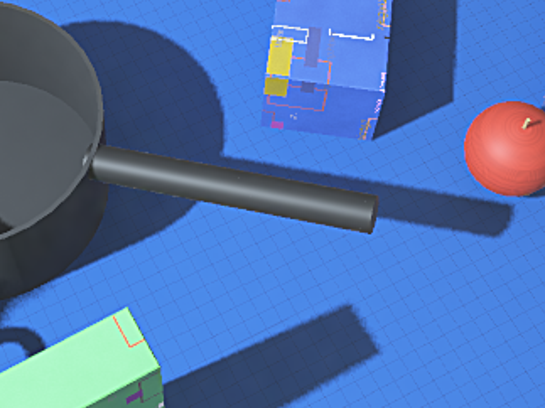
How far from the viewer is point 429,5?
0.839 m

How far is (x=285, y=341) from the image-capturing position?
28.52 inches

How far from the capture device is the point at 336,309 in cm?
73.5

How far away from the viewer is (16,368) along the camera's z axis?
1.793ft

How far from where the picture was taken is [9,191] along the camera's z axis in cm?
75.1
